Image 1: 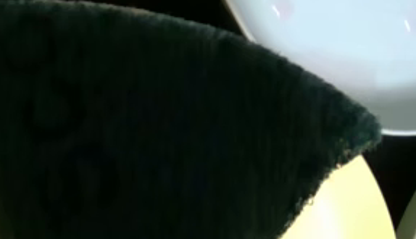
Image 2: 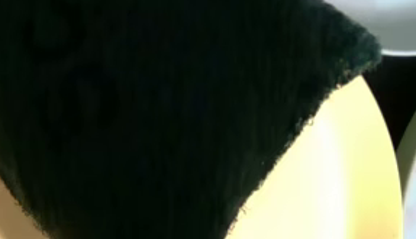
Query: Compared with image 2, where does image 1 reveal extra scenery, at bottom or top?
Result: top
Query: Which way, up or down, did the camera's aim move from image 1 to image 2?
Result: down
